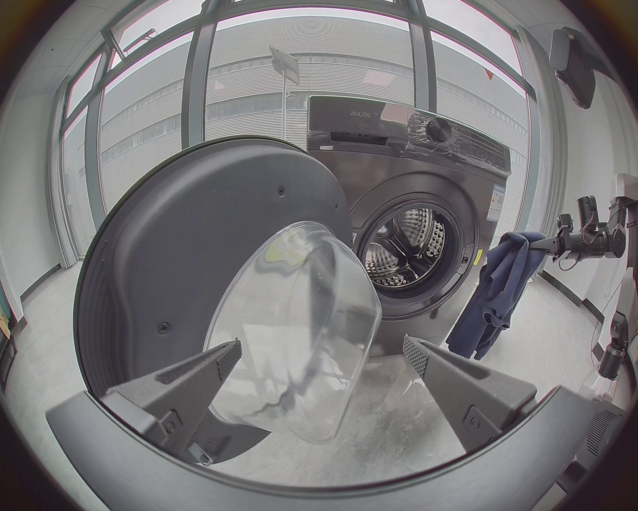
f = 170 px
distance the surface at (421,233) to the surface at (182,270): 86.7 cm
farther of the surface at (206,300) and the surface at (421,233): the surface at (421,233)
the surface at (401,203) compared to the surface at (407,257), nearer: the surface at (401,203)
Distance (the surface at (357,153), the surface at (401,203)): 15.7 cm
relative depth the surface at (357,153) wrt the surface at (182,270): 25.0 cm
